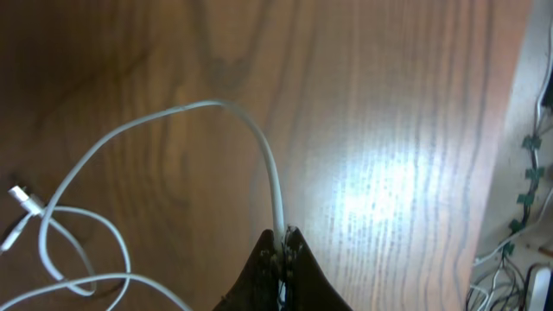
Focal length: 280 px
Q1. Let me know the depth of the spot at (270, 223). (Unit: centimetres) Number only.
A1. 24.1

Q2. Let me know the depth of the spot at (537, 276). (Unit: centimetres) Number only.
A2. 110.1

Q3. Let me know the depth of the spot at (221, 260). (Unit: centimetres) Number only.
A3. 24.5

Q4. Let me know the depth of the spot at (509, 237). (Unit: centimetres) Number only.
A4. 106.1

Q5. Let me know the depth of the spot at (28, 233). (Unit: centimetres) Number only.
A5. 22.3

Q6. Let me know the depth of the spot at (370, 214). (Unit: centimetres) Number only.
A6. 24.9

